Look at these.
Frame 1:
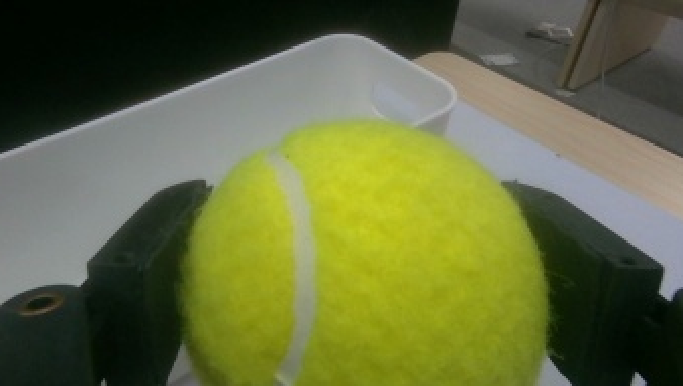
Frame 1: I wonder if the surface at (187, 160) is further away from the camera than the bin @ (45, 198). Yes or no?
Yes
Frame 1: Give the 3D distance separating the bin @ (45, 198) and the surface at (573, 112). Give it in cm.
Roughly 42.1 centimetres
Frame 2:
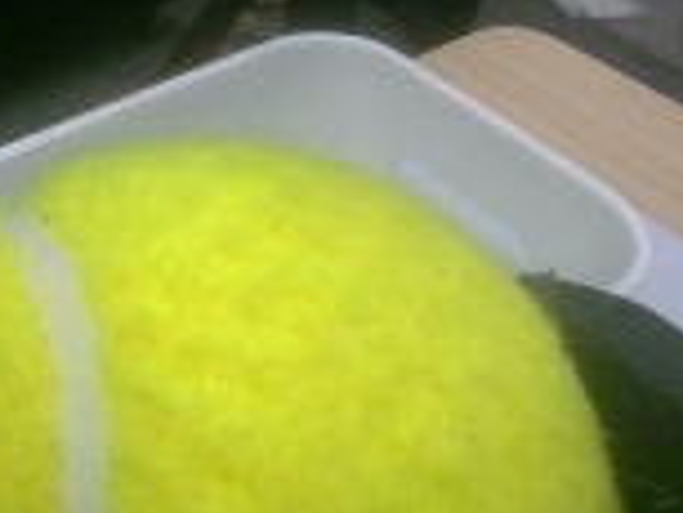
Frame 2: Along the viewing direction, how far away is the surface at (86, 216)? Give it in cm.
Roughly 5.9 centimetres
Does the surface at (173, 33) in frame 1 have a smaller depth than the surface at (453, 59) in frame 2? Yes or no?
No
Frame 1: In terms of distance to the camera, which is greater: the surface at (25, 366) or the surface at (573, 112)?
The surface at (573, 112)
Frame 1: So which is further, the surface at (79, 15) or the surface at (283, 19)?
The surface at (283, 19)
